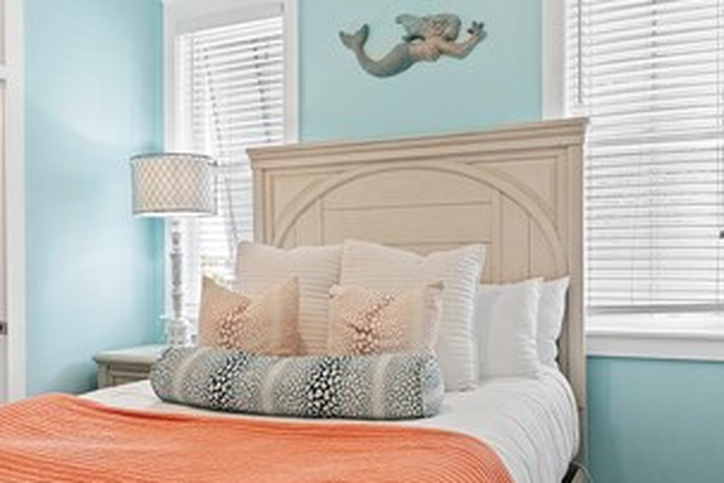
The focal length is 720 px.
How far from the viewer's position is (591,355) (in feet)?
9.67

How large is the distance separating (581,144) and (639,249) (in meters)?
0.49

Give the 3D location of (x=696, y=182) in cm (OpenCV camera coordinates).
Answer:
(131, -22, 284)

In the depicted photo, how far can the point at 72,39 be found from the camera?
362 centimetres

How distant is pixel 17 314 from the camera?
10.8 feet

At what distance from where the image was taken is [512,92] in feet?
10.3

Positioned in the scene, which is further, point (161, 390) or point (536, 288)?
point (536, 288)

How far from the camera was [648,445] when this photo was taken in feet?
9.30

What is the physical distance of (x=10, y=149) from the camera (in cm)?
327

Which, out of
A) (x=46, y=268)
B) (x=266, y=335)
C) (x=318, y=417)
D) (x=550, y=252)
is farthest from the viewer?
(x=46, y=268)

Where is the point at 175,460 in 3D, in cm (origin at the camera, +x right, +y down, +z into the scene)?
(-40, 48, 155)

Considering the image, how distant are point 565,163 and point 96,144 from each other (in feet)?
7.62

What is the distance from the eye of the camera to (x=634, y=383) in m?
2.87

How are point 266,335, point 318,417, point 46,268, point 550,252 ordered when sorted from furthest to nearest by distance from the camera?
1. point 46,268
2. point 550,252
3. point 266,335
4. point 318,417

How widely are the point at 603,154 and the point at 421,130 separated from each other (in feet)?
2.63

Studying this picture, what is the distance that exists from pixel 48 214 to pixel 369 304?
1.95 m

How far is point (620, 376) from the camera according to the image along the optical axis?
9.51ft

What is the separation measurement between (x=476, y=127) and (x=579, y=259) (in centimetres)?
75

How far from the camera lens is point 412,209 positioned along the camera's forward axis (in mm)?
3165

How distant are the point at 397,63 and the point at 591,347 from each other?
5.00 feet

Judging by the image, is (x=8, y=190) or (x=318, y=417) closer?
(x=318, y=417)

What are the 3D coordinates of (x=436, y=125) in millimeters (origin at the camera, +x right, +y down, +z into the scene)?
(334, -516, 3291)

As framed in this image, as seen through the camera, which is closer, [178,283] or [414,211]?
[414,211]
